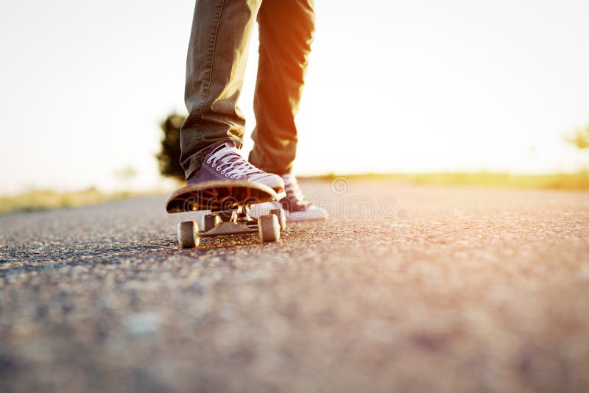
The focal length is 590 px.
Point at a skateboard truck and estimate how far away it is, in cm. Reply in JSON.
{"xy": [233, 226], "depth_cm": 116.1}
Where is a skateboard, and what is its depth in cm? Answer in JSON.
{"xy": [226, 211], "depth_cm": 120.5}
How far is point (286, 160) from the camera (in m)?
1.514
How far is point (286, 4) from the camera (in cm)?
140.8
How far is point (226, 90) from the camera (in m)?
1.181
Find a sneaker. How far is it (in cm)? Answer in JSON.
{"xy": [233, 168], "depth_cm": 115.0}
